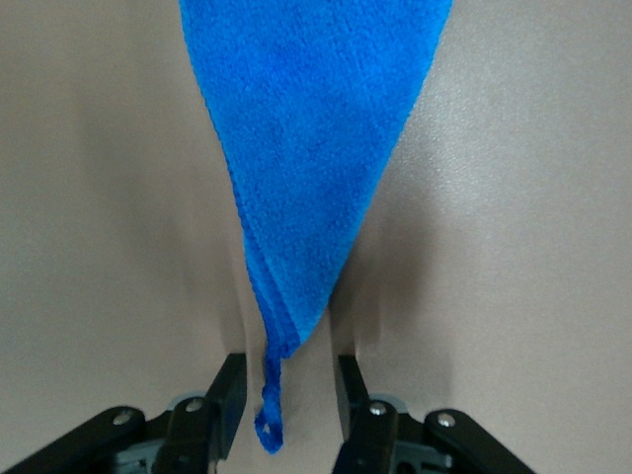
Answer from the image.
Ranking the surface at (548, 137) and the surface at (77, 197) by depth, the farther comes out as the surface at (77, 197).
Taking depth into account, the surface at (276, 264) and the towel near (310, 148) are 43 mm apart.
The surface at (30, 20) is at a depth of 150 mm.
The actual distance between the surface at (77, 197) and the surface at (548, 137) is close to 184 mm.
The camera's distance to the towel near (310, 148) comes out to 132 mm.
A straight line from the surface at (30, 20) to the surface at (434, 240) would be 180 mm long.
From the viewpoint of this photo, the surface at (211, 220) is 152 mm away.
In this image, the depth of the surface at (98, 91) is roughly 151 mm.
